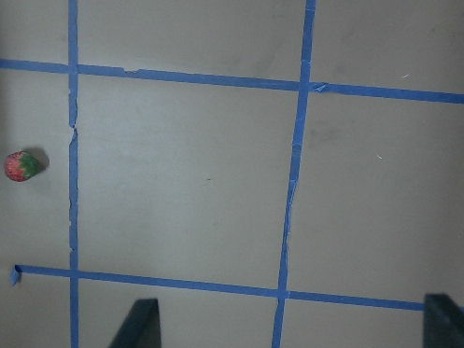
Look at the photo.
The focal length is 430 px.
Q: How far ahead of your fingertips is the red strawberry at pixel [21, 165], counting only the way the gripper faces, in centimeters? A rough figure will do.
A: It's 30 centimeters.
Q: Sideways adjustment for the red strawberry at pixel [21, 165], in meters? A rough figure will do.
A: Close to 0.26 meters to the left.
